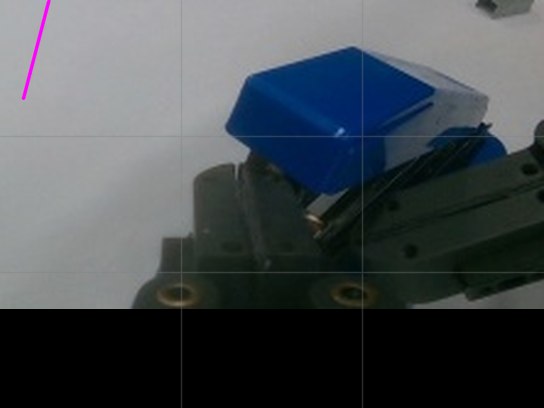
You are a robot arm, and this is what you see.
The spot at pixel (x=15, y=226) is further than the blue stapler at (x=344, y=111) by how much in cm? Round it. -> 7 cm
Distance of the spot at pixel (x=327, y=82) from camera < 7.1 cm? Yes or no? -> no
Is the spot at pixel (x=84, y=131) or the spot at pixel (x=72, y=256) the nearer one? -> the spot at pixel (x=72, y=256)
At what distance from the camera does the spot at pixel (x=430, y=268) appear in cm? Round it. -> 10 cm
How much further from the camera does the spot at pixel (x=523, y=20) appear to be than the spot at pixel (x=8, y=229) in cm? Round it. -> 13 cm
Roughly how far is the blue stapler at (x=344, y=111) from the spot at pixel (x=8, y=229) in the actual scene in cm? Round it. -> 12 cm
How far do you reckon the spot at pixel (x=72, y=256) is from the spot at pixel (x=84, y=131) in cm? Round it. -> 6 cm
